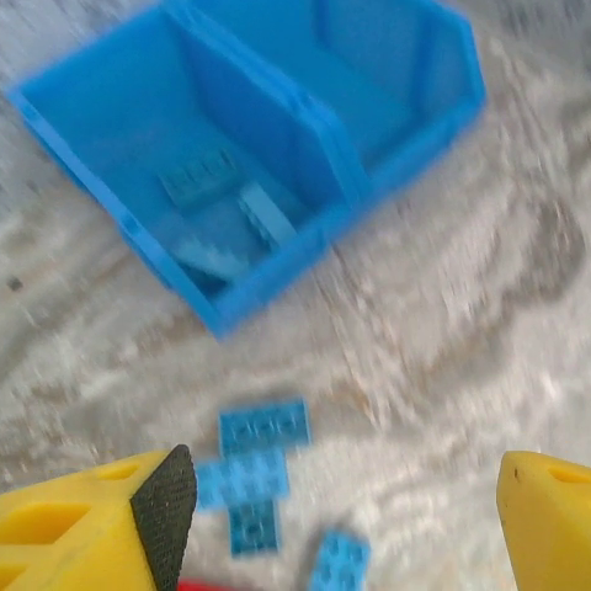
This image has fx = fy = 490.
Compared with the spot now at the image centre, does the bin @ <410, 160> slip out of the picture later or earlier when the camera turns left?
A: later
B: earlier
B
In a list sorted by decreasing x-coordinate, would an object exactly at the image centre come after or before the bin @ <410, 160>?
A: after
B: before
A
